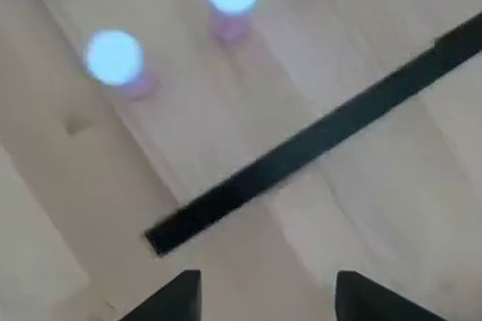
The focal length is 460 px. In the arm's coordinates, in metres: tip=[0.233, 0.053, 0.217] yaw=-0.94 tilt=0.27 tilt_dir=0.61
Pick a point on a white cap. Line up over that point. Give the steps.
White cap: pixel (113, 57)
Spot straight below the gripper: (246, 205)
Error right in the picture ~ -0.069 m
Error up in the picture ~ 0.082 m
Picture right, in the arm's axes = (cos(yaw), sin(yaw)) = (cos(-0.94), sin(-0.94)) = (0.590, -0.808)
Picture up, in the arm's axes = (-sin(yaw), cos(yaw)) = (0.808, 0.590)
Move = error right * picture right + error up * picture up = -0.069 * (0.590, -0.808) + 0.082 * (0.808, 0.590) = (0.026, 0.104) m
Goal = tip + move = (0.233, 0.053) + (0.026, 0.104) = (0.259, 0.157) m
Distance to move = sqrt(0.026**2 + 0.104**2) = 0.107 m
Lined up before moving (within 0.02 m)? 0.107 >= 0.02, so no
